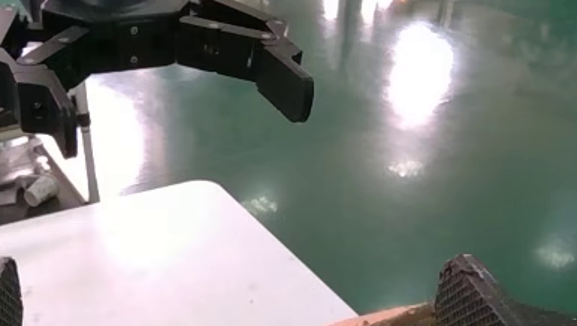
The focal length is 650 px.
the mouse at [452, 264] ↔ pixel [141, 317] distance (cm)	not found
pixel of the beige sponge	beige sponge not found
the white bench at [127, 278] observed depth (cm)	92.9
